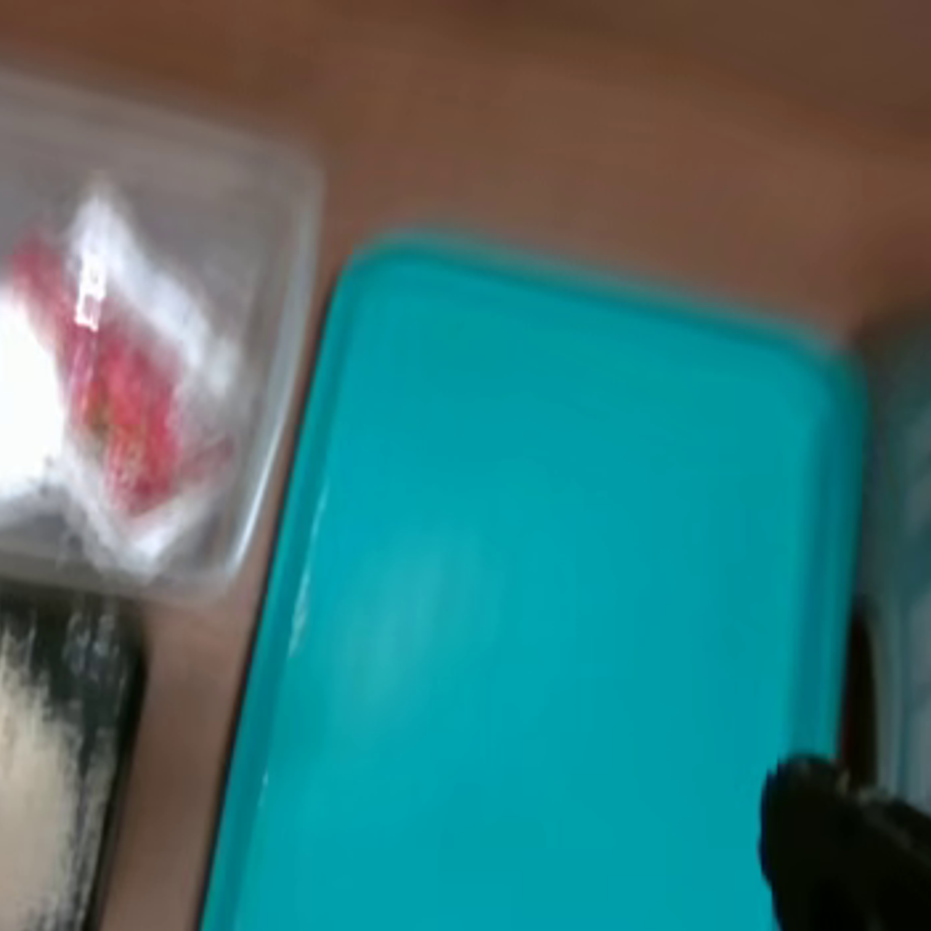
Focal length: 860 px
the red-and-white snack wrapper located at (120, 316) observed depth: 40.8 cm
lateral correction for the red-and-white snack wrapper located at (120, 316): left 11.1 cm
